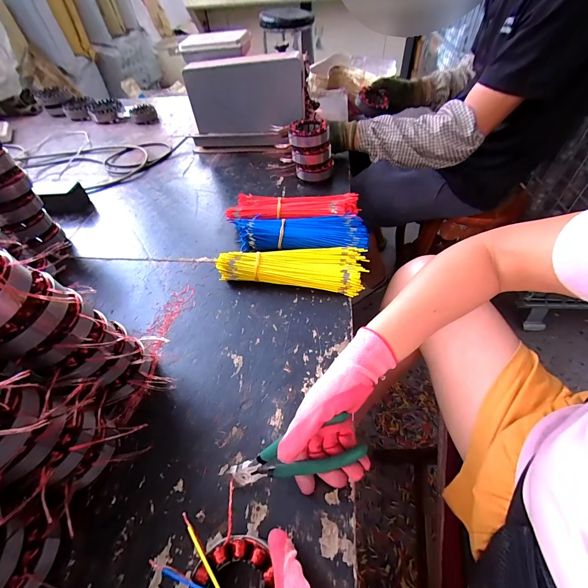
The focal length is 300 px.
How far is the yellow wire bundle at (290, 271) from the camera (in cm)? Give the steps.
Opposite edges: (220, 253), (366, 272)
Physical size ≈ 25.4 cm
Apparent size = √((366 - 220)² + (272 - 253)²) = 147 px
Depth = focal length × physical size / apparent size = 300 × 25.4 / 147 = 51.8 cm
